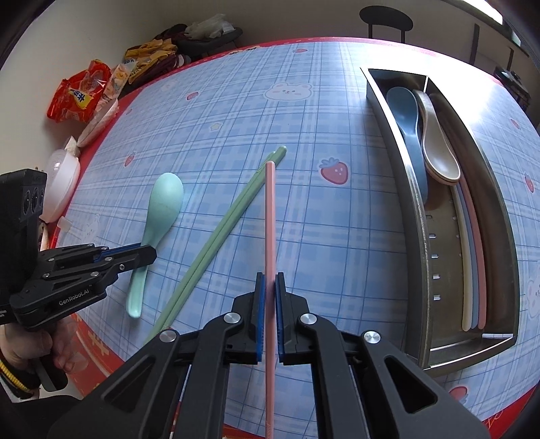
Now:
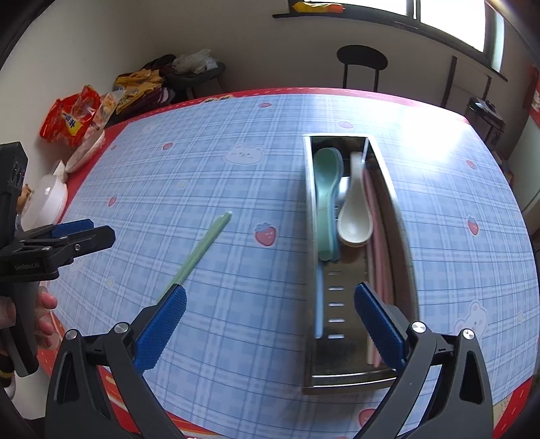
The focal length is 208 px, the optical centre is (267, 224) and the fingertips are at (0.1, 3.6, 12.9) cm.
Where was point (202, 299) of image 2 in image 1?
[255, 259]
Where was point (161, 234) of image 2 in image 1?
[192, 183]
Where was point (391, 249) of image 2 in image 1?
[474, 193]
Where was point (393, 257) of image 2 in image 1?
[477, 203]
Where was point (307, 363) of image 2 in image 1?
[425, 334]
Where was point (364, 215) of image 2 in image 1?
[447, 153]
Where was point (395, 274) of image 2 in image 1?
[481, 223]
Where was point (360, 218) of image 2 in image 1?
[446, 155]
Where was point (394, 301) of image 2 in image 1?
[483, 254]
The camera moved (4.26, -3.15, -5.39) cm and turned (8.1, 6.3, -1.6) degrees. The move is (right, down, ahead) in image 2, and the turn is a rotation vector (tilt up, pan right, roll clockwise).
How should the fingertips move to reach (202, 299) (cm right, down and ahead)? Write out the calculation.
Match in image 1: (255, 259)
Lens distortion: too large to triangulate
Depth ≈ 20.6 cm
Right of the camera ≈ -7.0 cm
Down from the camera ≈ 8.0 cm
Offset = (right, down, depth) − fingertips = (-7.0, 8.0, 20.6) − (0.1, 3.6, 12.9) = (-7.1, 4.4, 7.7) cm
Between the fingers? no
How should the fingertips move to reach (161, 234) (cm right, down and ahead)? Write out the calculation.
Match in image 1: (192, 183)
Lens distortion: too large to triangulate
Depth ≈ 26.0 cm
Right of the camera ≈ -14.6 cm
Down from the camera ≈ 1.3 cm
Offset = (right, down, depth) − fingertips = (-14.6, 1.3, 26.0) − (0.1, 3.6, 12.9) = (-14.7, -2.3, 13.1) cm
Between the fingers? no
